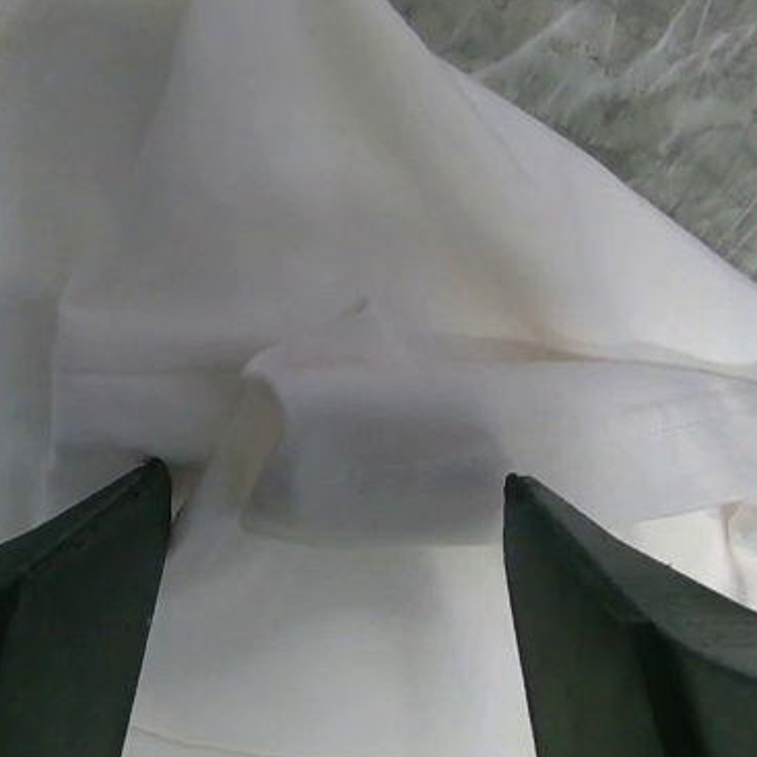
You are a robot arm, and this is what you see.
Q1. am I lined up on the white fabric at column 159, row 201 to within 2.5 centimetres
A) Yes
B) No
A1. B) No

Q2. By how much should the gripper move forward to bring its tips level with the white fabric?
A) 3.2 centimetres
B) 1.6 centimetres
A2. A) 3.2 centimetres

